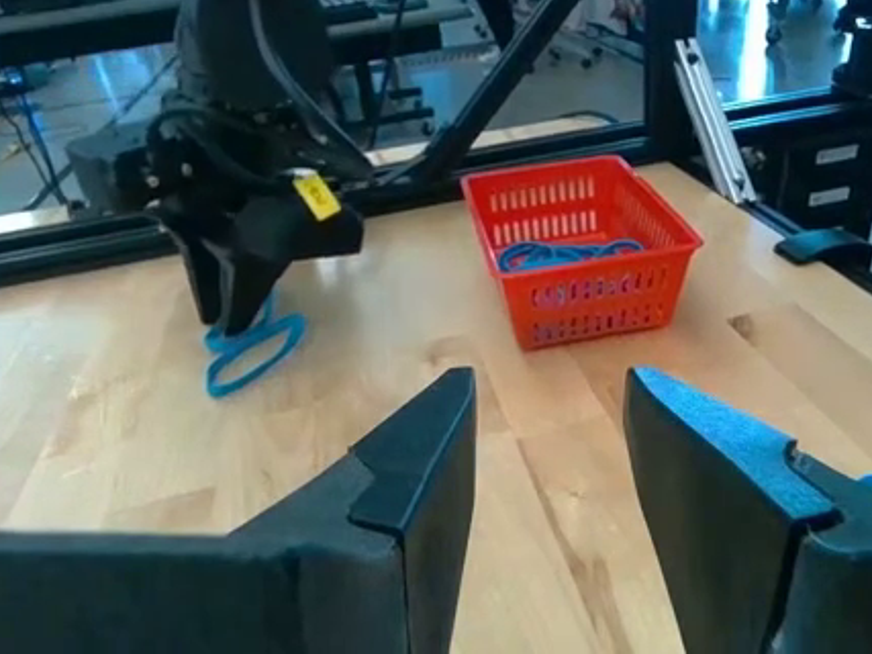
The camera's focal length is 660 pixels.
<question>Would the gripper still be short of the red basket at (572, 203) after advancing 200 mm in the direction it points? Write 1 for yes and 0 for no.</question>
<answer>1</answer>
<question>The red basket at (572, 203) - right of the hand or not? Write 1 for yes and 0 for no.</question>
<answer>1</answer>
